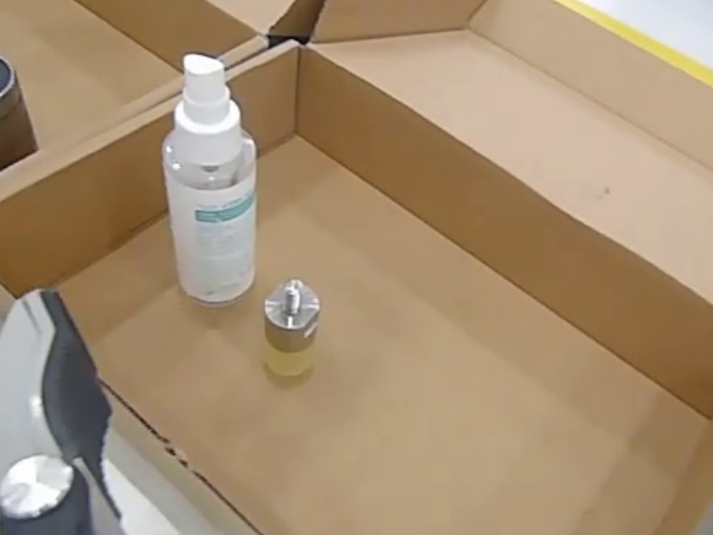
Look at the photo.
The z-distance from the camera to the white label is 31.9 cm.
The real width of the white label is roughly 3.7 cm.
